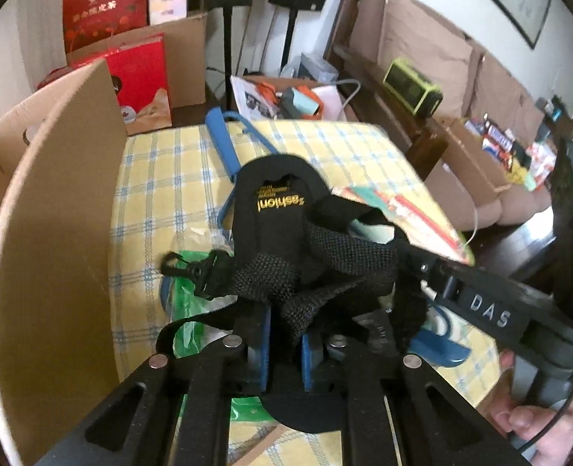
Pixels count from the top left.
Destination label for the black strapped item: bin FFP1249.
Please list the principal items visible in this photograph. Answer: The photograph shows cardboard boxes, a checkered tablecloth, black straps and fabric, a green item, blue items, cushioned seating and black mechanical gripper parts.
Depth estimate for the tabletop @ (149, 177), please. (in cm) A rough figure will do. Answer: The camera is 21 centimetres from the tabletop @ (149, 177).
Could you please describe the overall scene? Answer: A black mechanical gripper is positioned over a table covered with a yellow and blue checkered cloth, where dark straps and fabric lie among assorted items. A large cardboard box stands on the left, and further boxes are visible behind the table. Cushioned seating with various objects on it appears on the right.
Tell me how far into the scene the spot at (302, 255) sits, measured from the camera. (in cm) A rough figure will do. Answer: I'd estimate 16 centimetres.
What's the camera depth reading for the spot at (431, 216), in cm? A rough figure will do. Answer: Approximately 24 centimetres.
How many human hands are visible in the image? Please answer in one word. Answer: One
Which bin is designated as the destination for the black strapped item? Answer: The designated destination is bin FFP1249.
